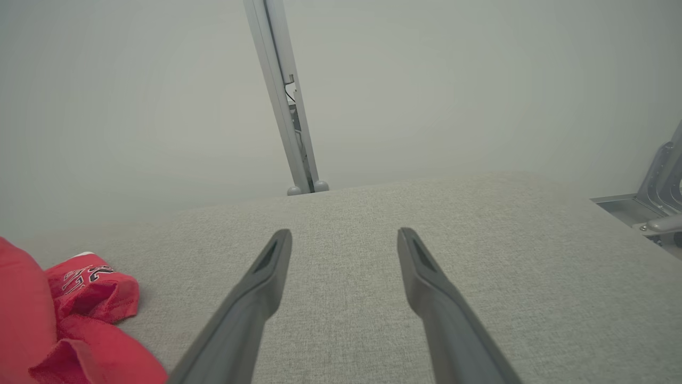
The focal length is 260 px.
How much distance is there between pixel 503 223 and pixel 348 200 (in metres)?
0.186

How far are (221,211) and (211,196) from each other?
0.371 meters

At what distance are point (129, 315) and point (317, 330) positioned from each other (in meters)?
0.172

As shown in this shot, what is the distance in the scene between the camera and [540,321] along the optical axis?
0.177 metres

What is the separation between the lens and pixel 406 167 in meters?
0.694

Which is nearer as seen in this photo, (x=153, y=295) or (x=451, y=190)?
(x=153, y=295)

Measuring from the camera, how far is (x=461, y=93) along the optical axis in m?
0.592

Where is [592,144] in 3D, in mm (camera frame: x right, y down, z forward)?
(655, -181, 657)

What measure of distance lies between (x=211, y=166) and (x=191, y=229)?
0.372 metres

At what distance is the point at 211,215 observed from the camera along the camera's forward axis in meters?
0.385

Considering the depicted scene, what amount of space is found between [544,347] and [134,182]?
2.867 ft

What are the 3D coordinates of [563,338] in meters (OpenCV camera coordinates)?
(0.146, 0.082, 0.166)

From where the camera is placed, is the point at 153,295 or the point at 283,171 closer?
the point at 153,295

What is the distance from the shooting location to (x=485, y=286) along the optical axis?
208 mm

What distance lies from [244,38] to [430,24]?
37.6 cm

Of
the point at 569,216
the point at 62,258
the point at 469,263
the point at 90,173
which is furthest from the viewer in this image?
the point at 90,173

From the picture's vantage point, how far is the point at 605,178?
0.715m

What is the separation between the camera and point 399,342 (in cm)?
17.9

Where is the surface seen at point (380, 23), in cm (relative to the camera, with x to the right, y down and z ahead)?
(8.1, -38.1, 51.9)

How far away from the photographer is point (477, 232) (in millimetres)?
267

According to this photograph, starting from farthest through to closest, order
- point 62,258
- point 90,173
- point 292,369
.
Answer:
point 90,173 → point 62,258 → point 292,369

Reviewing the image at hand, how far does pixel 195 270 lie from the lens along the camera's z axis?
0.270m

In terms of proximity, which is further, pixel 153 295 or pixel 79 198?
pixel 79 198
